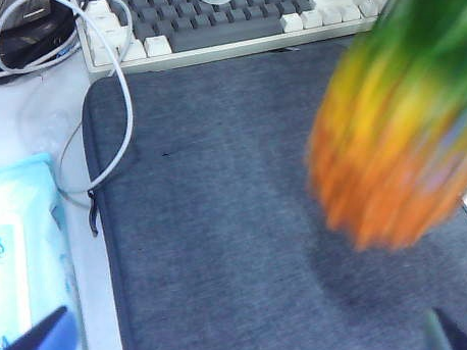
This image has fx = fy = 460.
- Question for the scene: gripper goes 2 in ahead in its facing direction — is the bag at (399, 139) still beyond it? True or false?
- True
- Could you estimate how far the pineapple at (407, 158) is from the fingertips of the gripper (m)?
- That's about 0.145 m.
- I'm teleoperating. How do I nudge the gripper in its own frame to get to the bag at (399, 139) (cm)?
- Using the gripper's own axes, the move from the fingertips to the bag at (399, 139) is 5.8 cm right, 3.2 cm down and 12.6 cm forward.
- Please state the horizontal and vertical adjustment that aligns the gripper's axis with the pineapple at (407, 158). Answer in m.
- It's 0.063 m right and 0.042 m down in the gripper's frame.
